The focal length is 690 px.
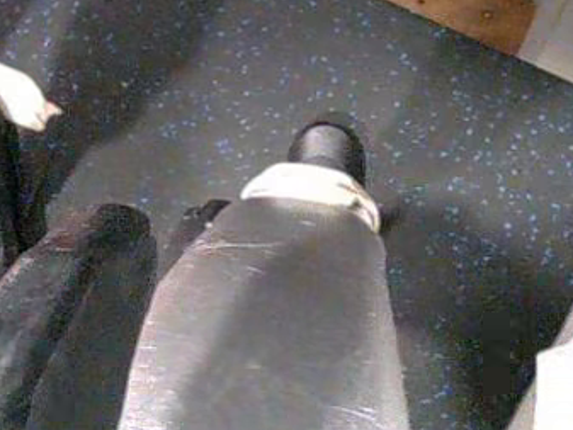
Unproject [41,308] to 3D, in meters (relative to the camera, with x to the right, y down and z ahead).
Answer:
(-0.024, 0.009, 0.067)

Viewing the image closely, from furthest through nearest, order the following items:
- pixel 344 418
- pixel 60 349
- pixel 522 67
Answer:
1. pixel 522 67
2. pixel 344 418
3. pixel 60 349

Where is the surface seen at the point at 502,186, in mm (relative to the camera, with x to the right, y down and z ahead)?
(187, -26, 604)

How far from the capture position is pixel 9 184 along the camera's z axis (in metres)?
0.633

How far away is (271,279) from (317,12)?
465 mm

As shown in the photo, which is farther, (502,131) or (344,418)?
(502,131)

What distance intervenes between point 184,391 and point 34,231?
1.872 feet

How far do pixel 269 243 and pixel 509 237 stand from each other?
0.462 meters

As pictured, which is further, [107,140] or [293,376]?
[107,140]

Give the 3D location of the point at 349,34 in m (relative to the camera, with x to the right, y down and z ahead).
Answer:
(0.054, -0.157, 0.593)

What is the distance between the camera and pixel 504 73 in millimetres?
589

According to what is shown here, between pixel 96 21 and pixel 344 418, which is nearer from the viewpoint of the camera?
pixel 344 418

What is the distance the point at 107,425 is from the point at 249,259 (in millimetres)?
101

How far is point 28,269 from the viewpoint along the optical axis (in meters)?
0.074

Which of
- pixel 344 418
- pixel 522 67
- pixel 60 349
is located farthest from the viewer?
pixel 522 67

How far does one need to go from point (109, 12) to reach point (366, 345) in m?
0.524

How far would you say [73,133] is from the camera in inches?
24.72

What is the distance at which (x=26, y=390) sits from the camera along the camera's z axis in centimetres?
6.0

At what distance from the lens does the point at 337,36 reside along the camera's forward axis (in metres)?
0.594

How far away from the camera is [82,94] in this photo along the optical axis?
2.034 ft

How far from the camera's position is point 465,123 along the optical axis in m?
0.597

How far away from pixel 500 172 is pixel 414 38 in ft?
0.454

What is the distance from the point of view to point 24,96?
62.3 cm
